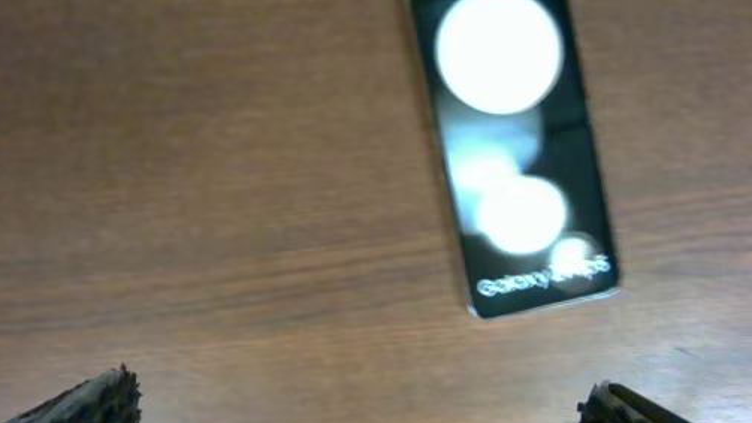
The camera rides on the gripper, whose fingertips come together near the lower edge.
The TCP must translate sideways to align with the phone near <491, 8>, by 55 millimeters right.
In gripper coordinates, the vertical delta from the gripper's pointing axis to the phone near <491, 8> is 68 millimeters up.
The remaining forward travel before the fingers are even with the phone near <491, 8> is 171 millimeters.
